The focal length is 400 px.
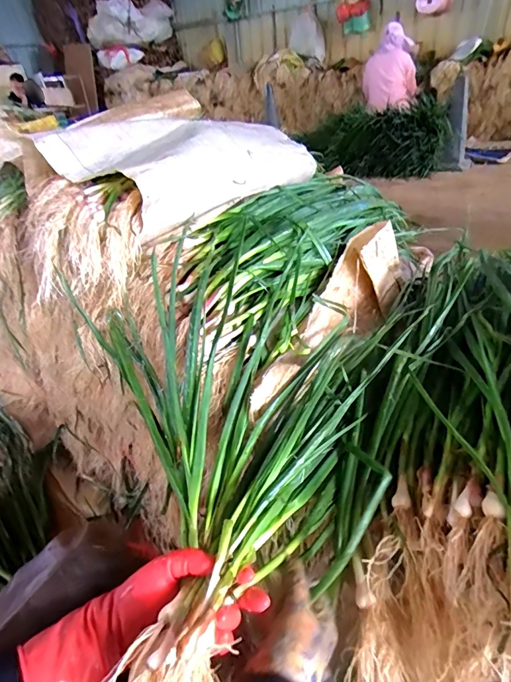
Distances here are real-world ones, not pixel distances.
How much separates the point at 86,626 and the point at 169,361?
28.9 cm

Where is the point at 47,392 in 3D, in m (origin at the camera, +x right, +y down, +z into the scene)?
(-0.536, 0.134, 1.026)

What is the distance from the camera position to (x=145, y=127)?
0.758 meters

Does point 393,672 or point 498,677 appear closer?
point 498,677

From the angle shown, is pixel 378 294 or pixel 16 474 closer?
pixel 378 294

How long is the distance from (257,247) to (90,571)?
461mm

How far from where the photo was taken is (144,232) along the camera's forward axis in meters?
0.613

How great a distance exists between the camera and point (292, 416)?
1.527 feet

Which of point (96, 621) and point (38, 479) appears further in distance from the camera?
point (38, 479)

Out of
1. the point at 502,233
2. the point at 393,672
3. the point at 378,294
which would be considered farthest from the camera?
the point at 502,233

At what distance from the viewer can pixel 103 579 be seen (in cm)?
39.4

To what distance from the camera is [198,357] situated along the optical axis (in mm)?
523

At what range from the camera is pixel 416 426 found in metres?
0.488

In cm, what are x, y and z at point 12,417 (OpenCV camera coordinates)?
(-65.8, 20.7, 108.0)

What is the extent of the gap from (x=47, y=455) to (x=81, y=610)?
0.789m

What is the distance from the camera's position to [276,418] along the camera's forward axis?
485mm

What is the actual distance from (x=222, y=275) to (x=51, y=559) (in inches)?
15.80

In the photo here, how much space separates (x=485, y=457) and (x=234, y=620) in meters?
0.289

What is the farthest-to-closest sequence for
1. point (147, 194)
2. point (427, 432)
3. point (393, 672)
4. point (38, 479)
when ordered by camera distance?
point (38, 479) > point (147, 194) > point (427, 432) > point (393, 672)

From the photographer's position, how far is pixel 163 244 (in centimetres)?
62.5

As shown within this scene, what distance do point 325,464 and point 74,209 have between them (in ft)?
1.719

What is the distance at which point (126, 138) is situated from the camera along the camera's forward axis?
74.2cm

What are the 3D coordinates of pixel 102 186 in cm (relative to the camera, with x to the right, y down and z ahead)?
(-24.4, -24.7, 63.7)
